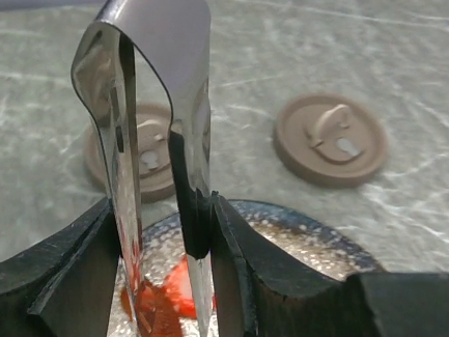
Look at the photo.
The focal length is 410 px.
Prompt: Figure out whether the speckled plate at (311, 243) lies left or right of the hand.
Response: right

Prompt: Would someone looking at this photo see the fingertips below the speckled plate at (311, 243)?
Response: no

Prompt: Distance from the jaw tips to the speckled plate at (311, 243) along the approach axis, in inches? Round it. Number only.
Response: 3

